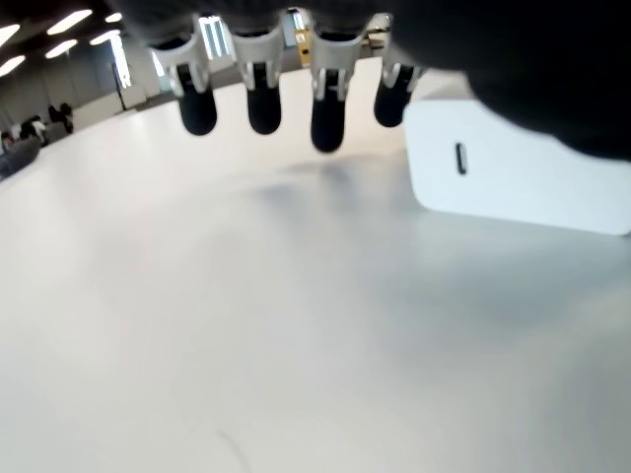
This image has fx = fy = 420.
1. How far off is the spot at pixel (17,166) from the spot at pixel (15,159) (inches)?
around 0.5 inches
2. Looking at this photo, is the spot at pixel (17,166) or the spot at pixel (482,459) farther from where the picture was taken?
the spot at pixel (17,166)
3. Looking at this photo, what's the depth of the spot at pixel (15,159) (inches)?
around 18.2 inches
